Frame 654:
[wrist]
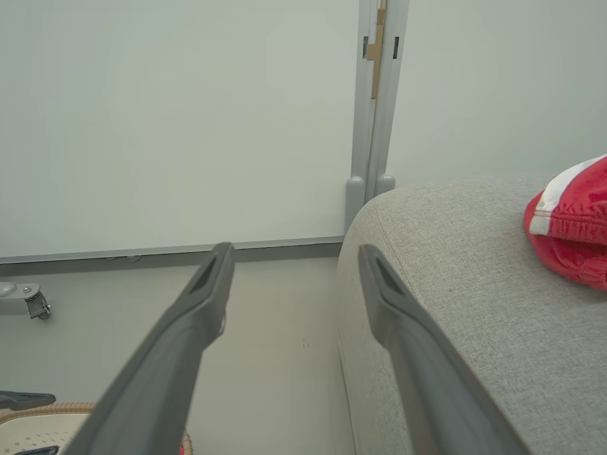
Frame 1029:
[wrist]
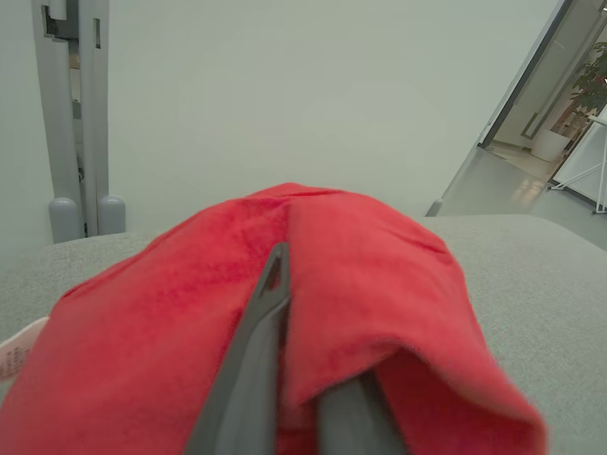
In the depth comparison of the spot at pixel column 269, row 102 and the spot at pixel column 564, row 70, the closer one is the spot at pixel column 269, row 102.
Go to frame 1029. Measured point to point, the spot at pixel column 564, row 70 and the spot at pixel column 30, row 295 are 477.8cm apart.
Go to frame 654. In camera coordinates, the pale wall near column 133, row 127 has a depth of 58.6cm.
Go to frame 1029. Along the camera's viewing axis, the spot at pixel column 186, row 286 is 10.0cm out.
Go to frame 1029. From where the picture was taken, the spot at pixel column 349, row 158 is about 72.6cm away.
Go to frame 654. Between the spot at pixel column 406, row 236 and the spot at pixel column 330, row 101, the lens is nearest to the spot at pixel column 406, row 236.
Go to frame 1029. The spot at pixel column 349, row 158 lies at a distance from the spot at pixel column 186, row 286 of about 66.7cm.
